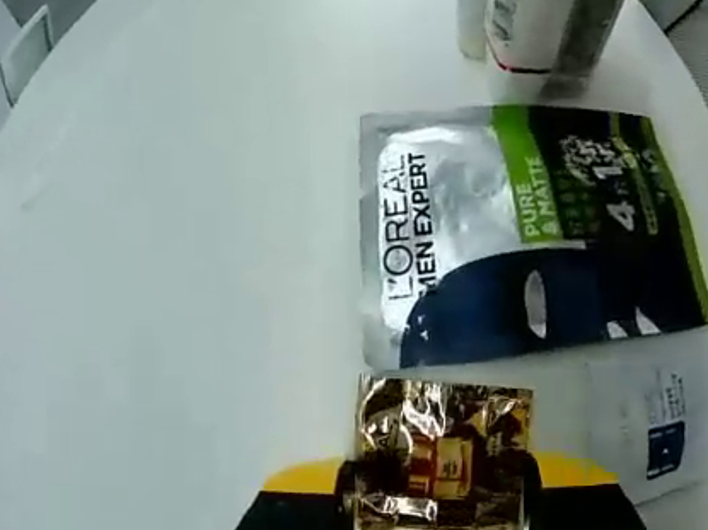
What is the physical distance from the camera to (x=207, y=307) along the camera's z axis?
155 millimetres

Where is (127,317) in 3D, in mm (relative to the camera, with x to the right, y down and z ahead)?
(-125, 24, 166)

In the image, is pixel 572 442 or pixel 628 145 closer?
pixel 572 442

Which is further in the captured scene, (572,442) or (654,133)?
(654,133)

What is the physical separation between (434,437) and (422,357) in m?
0.03

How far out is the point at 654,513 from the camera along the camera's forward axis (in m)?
0.08

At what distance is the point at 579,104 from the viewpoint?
152 mm

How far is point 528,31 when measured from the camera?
0.11 meters

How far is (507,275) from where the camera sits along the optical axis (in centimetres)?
12.7

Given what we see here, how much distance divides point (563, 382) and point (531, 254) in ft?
0.17

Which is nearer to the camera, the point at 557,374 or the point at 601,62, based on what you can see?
the point at 557,374

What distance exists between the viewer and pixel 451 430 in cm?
10.9

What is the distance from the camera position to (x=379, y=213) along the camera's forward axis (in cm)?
15.0

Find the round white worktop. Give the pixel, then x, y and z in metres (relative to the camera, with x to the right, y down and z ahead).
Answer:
(173, 227), at (-0.099, -0.021, 0.177)

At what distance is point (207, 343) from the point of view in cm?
14.9

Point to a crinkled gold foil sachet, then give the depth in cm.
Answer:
(442, 455), 10.5 cm

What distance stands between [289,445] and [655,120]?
0.820ft

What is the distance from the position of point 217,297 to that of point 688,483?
0.23 meters

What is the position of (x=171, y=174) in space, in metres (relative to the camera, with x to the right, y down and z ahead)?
(-0.112, -0.054, 0.192)
